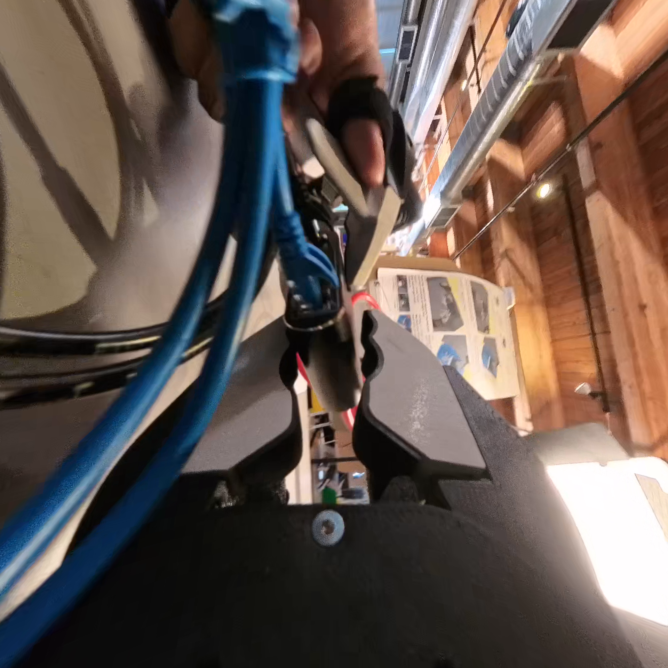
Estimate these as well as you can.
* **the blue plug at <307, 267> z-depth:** 2.9 in
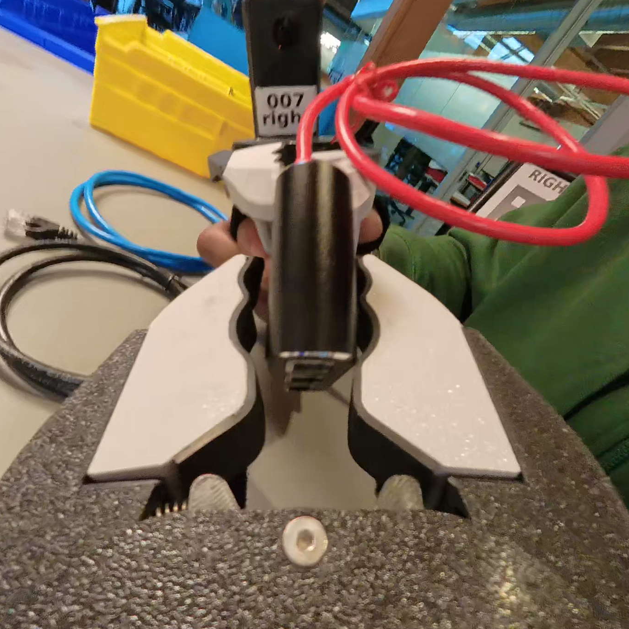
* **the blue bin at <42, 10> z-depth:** 21.7 in
